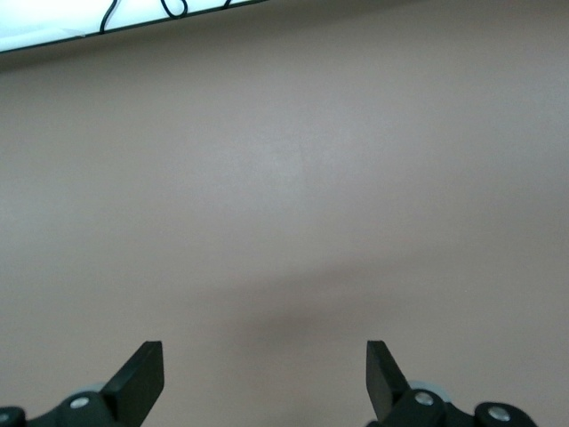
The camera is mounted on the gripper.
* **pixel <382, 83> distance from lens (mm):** 577
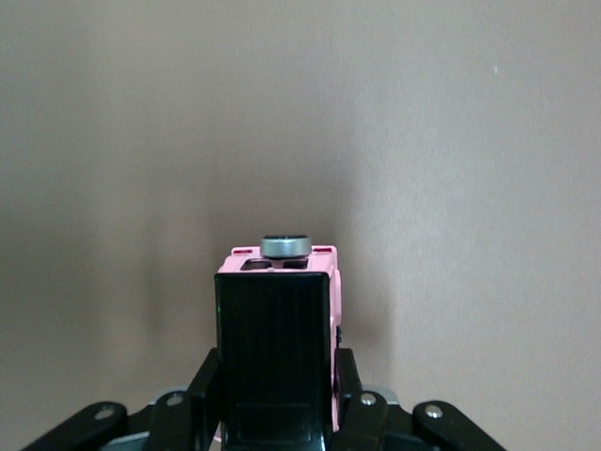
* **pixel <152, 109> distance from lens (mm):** 176
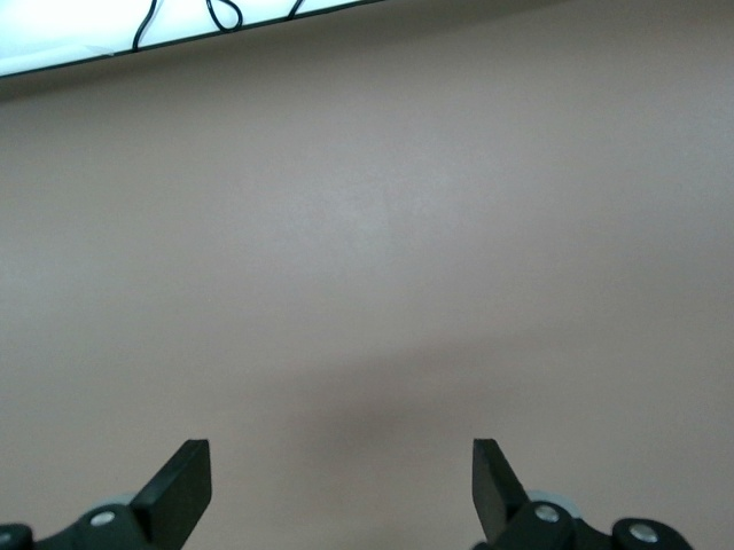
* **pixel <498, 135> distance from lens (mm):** 594
